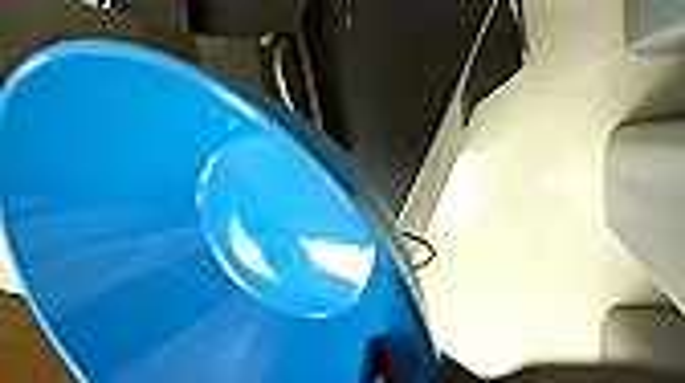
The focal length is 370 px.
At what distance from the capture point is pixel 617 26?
1.952 ft

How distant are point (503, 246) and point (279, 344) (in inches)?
25.17

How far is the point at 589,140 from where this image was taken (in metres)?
0.637

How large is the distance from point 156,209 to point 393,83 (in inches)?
12.32

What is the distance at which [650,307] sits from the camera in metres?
0.652

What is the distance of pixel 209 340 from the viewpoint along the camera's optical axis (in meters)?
0.182

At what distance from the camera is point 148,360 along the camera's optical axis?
0.557 feet

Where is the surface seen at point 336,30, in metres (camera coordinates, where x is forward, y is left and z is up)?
(0.442, 0.006, 0.194)

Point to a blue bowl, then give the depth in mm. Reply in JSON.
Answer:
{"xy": [193, 226], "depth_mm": 192}

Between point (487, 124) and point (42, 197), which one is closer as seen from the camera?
point (42, 197)

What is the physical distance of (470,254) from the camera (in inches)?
29.31

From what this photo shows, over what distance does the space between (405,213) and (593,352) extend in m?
0.563

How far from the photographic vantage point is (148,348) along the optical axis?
0.172m

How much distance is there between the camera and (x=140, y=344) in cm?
17.1

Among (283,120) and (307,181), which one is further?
(307,181)

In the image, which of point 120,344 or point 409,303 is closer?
point 409,303

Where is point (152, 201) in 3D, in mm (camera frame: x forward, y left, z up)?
(177, 91, -5)

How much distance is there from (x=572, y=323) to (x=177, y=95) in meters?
0.808
